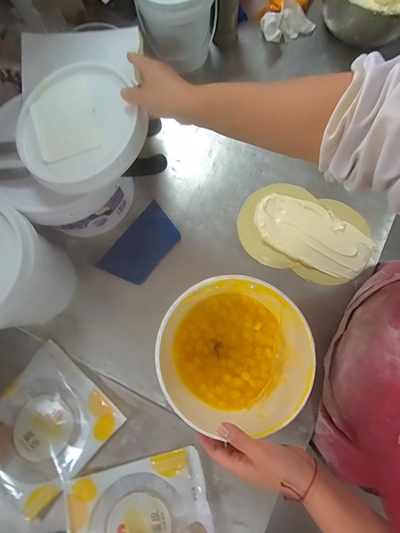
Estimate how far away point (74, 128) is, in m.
0.404
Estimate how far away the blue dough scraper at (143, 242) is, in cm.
58.4
